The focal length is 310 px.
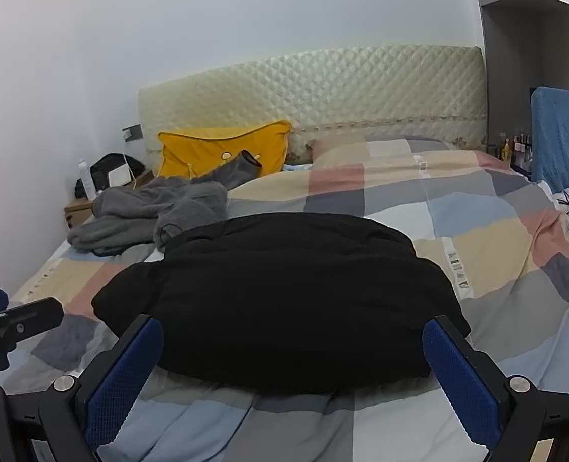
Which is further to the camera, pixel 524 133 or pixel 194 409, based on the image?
pixel 524 133

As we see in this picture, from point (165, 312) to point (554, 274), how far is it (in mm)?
725

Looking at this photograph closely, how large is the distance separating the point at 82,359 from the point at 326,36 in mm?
1503

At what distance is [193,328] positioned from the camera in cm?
38.1

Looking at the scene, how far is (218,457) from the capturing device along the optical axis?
30.9cm

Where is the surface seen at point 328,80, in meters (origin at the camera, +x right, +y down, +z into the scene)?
(0.195, -0.672, 1.263)

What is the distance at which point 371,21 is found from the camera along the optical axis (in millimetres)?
1162

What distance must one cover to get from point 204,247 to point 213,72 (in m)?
1.139

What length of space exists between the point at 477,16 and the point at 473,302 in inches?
56.00

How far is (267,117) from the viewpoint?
136.9 cm

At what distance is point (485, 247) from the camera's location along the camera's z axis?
0.599 metres

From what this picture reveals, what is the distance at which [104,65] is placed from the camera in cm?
141.7

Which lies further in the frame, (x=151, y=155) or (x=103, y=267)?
(x=151, y=155)

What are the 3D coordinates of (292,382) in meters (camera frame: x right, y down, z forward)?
(0.010, 0.195, 0.366)

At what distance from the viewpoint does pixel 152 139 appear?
1486 mm

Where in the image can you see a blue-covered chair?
[559,138]

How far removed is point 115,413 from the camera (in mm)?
74

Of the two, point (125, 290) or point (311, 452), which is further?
point (125, 290)
